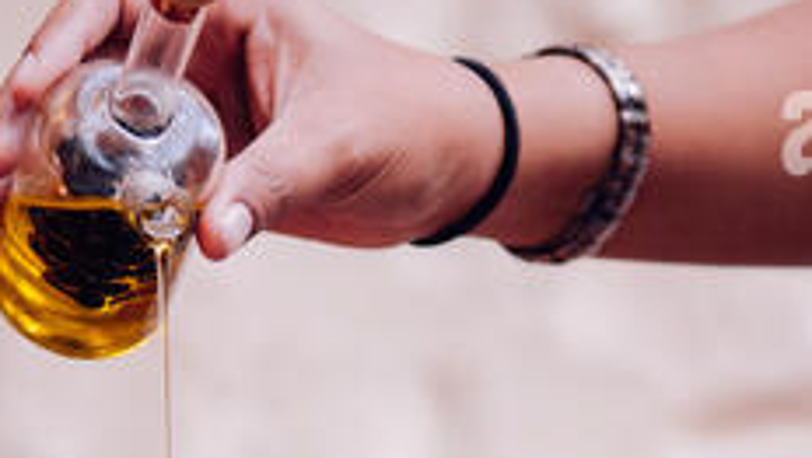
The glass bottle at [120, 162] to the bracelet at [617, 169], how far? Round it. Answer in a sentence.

The direct distance between the glass bottle at [120, 162] and the bracelet at [617, 169] works out to 0.25 m.

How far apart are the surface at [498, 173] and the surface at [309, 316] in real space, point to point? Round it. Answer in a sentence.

As the crow flies, the surface at [498, 173] to the surface at [309, 316] is 0.46 m.

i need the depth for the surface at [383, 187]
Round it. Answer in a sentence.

Relative to the camera, the surface at [383, 187] sits at a depth of 0.90 m.

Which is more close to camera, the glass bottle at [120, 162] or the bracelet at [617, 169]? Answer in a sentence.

Between the bracelet at [617, 169] and the glass bottle at [120, 162], the nearer to the camera turns out to be the glass bottle.

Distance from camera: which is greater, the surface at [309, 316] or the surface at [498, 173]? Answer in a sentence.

Looking at the surface at [309, 316] and the surface at [498, 173], the one further back is the surface at [309, 316].

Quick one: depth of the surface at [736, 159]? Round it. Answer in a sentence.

The surface at [736, 159] is at a depth of 1.01 m.

